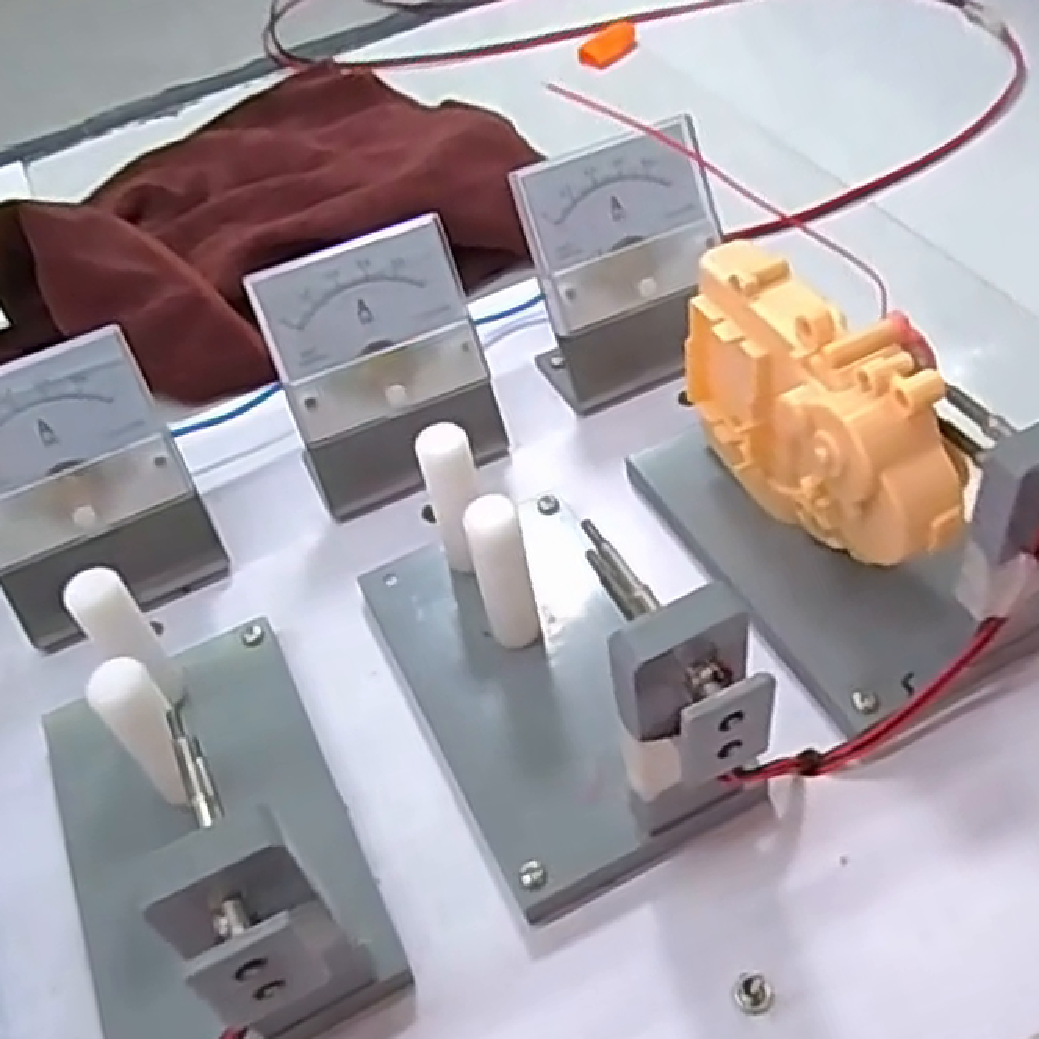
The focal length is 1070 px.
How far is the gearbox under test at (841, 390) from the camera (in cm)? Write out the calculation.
Opposite edges: (685, 343), (964, 496)
Physical span ≈ 8.6 cm
Span in pixels = sqrt((964 - 685)^2 + (496 - 343)^2) = 318 px
Depth = focal length * physical span / span in pixels = 1070 * 8.6 / 318 = 28.9 cm
